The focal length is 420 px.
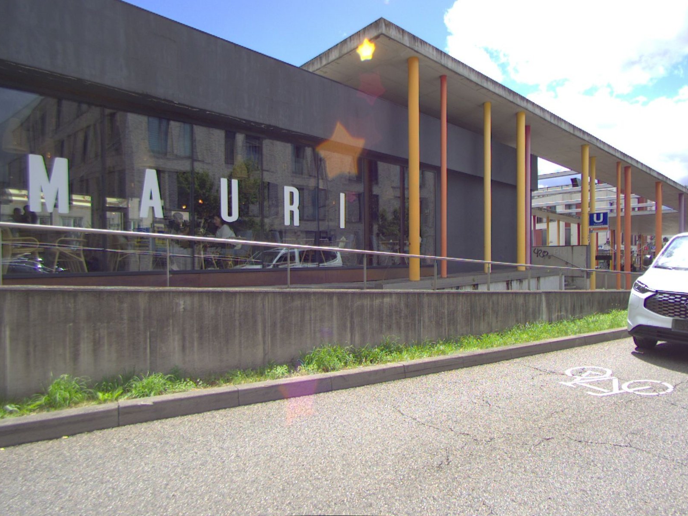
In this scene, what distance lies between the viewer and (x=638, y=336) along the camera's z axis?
711 cm

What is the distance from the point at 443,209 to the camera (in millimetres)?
13793

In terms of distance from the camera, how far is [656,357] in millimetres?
6140

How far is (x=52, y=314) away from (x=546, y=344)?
6.49 m

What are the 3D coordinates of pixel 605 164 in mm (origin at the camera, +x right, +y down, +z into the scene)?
(13991, -4810, 22900)

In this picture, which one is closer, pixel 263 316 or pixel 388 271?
pixel 263 316

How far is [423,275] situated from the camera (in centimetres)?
1137

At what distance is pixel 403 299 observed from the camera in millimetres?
6270

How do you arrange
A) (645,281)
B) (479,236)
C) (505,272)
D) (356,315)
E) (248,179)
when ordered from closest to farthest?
(356,315), (645,281), (248,179), (505,272), (479,236)

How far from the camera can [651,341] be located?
7194mm

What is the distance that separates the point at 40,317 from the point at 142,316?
0.85 m

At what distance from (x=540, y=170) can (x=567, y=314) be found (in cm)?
1884

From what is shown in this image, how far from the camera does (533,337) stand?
653cm

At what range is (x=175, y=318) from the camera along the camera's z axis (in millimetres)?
4453

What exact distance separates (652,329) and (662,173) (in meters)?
26.3

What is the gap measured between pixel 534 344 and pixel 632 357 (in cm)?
136

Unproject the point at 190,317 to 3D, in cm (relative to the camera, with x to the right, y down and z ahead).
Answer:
(-166, 62, 455)

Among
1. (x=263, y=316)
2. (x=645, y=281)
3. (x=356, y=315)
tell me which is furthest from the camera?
(x=645, y=281)

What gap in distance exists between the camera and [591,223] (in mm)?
18493

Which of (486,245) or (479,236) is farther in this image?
(479,236)

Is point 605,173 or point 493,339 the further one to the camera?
point 605,173

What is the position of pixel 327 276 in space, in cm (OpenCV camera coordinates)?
(-41, 44, 1025)

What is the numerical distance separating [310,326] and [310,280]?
15.0 feet
